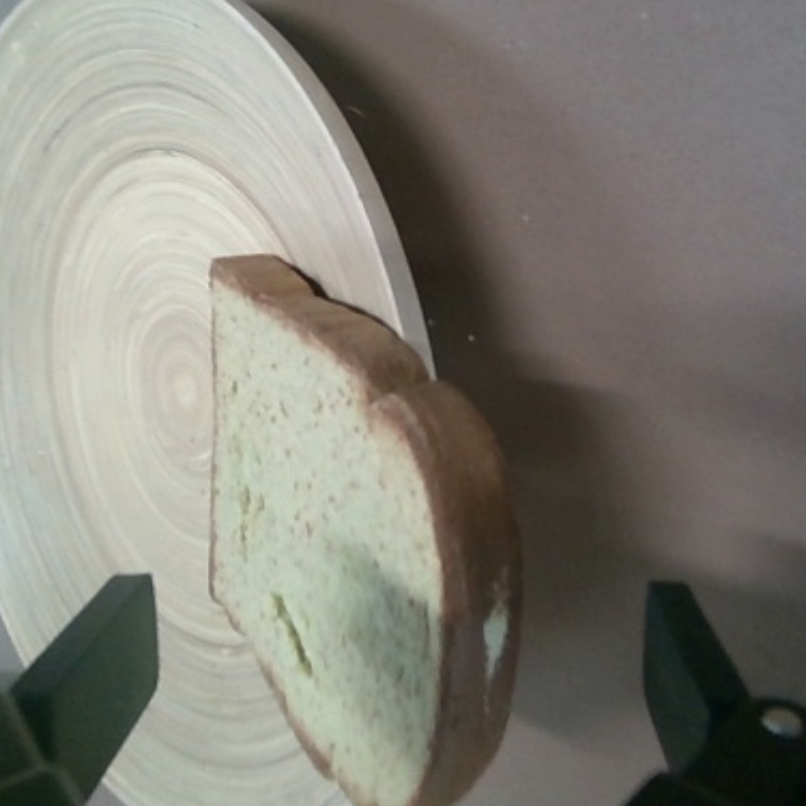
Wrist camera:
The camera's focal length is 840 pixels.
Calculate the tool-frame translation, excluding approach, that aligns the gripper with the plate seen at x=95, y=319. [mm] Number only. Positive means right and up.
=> -141, 30
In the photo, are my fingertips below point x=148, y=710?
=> no
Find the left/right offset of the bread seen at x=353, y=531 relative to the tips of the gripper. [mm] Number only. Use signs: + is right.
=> -14
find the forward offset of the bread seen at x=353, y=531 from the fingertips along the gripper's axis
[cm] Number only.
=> 2.3
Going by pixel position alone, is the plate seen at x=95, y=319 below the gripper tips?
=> no
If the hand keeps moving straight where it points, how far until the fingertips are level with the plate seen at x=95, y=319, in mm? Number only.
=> 189
